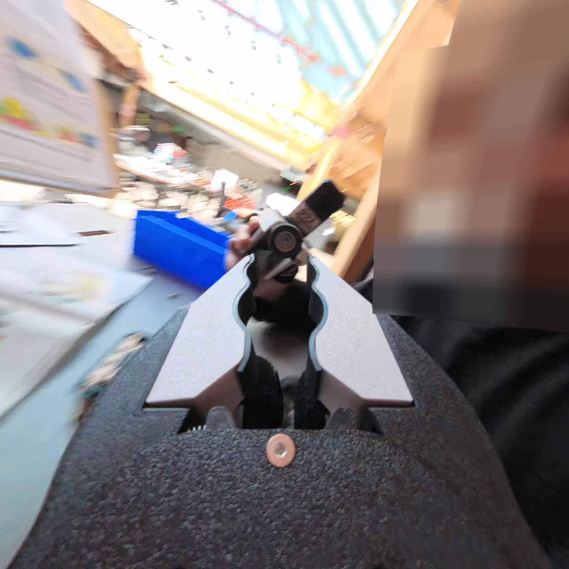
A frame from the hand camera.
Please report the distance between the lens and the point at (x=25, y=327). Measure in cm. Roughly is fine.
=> 25
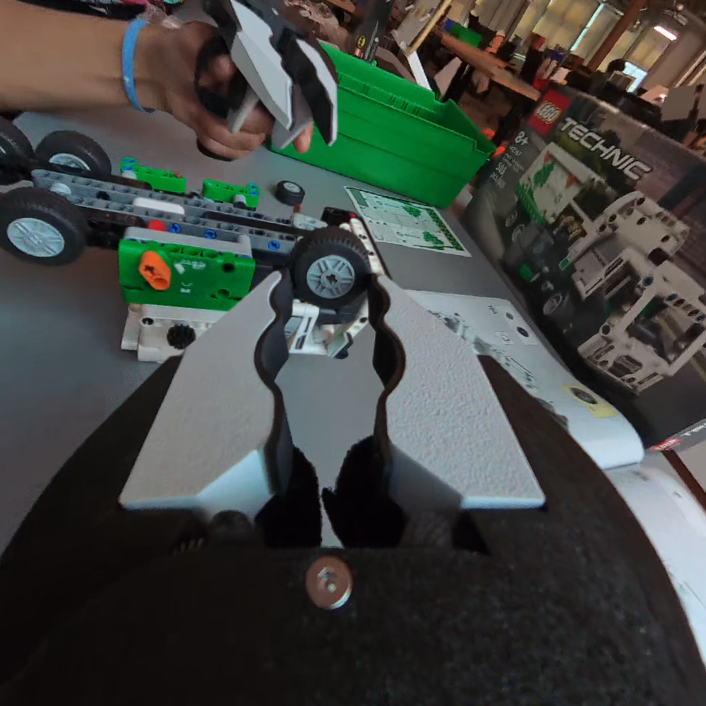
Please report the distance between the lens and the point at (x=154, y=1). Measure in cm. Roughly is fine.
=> 67
